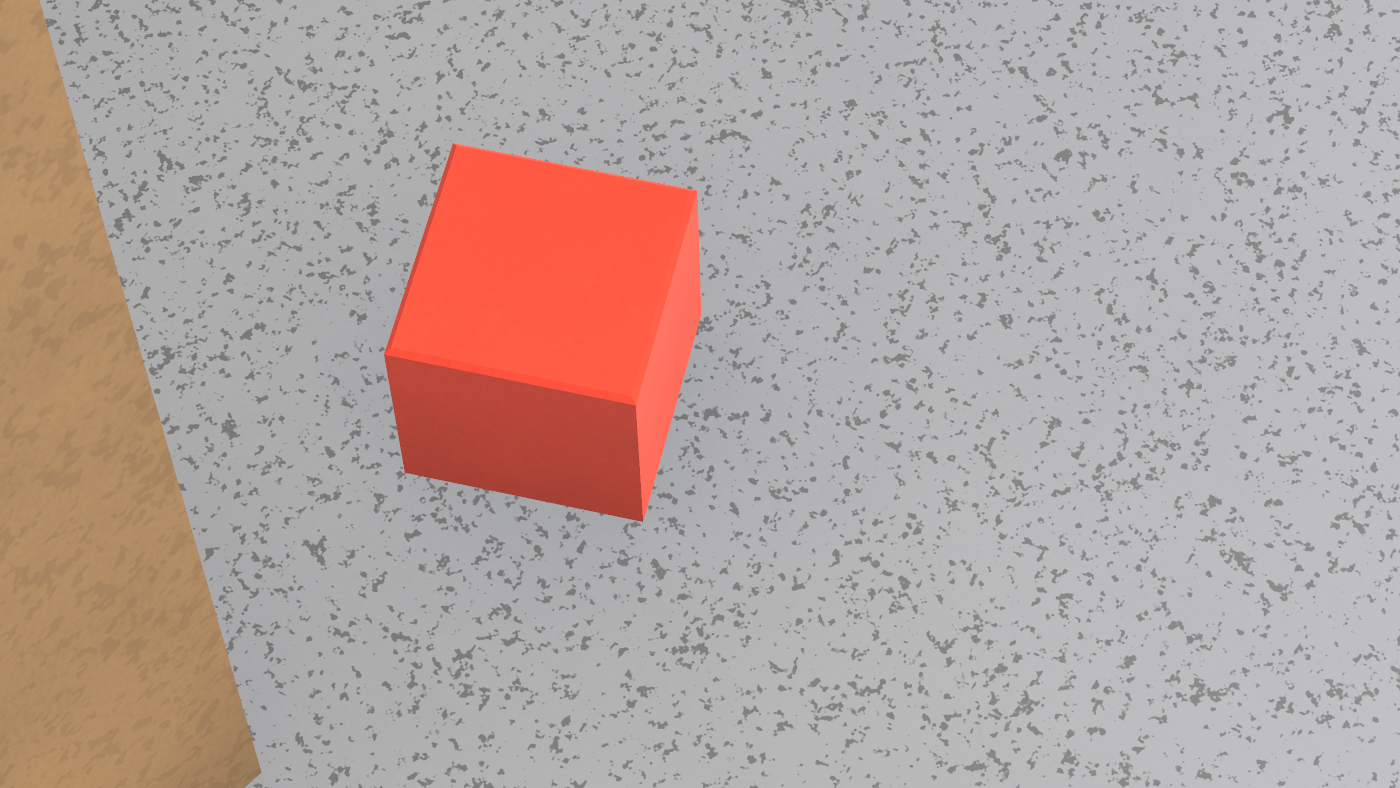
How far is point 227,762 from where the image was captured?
47.2cm

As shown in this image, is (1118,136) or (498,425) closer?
(498,425)

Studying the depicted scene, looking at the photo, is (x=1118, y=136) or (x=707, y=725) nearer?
(x=707, y=725)

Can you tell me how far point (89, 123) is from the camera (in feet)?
1.748

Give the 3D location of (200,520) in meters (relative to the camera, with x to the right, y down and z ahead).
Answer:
(-0.067, 0.017, 0.501)

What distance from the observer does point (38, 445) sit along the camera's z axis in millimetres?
386

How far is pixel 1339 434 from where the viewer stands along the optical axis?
0.504m

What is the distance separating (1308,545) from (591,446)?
96 mm

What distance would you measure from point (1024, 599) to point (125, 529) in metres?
0.134

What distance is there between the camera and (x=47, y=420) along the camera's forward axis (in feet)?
1.260

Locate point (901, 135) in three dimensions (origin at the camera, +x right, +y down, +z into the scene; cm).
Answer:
(2.8, -3.6, 52.9)

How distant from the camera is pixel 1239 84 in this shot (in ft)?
1.748

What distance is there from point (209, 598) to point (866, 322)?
0.378ft

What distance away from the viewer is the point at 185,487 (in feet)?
1.651

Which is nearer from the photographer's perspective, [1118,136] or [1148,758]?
[1148,758]

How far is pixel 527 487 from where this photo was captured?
49.8 centimetres

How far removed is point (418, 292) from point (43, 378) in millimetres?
106

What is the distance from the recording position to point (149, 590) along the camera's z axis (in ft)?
1.397

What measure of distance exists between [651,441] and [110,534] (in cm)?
10.0

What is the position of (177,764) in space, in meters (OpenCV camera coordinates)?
(-0.064, 0.045, 0.461)

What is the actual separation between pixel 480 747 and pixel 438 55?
10.9 centimetres
